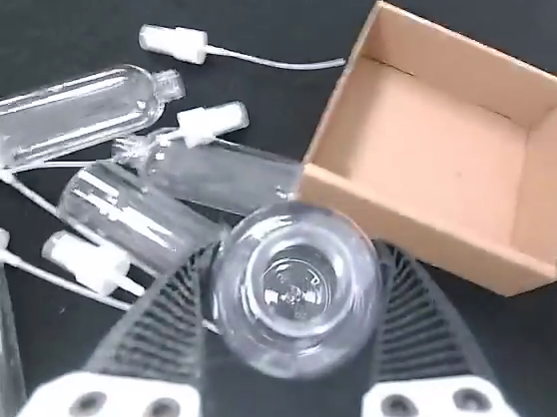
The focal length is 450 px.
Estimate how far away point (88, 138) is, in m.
0.285
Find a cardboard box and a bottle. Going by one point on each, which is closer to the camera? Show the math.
Cardboard box: pixel (444, 138), depth ≈ 32.7 cm
Bottle: pixel (50, 123), depth ≈ 27.8 cm
Depths: 27.8 < 32.7
Closer: bottle
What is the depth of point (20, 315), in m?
0.246
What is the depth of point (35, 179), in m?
0.274
